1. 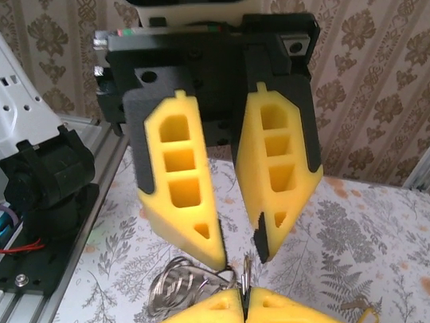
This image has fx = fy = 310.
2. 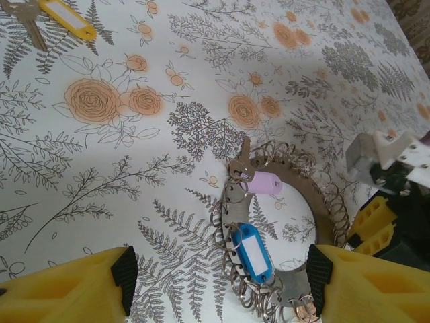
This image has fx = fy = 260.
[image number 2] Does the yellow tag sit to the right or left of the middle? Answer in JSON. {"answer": "left"}
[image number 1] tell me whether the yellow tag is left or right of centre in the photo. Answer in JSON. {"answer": "right"}
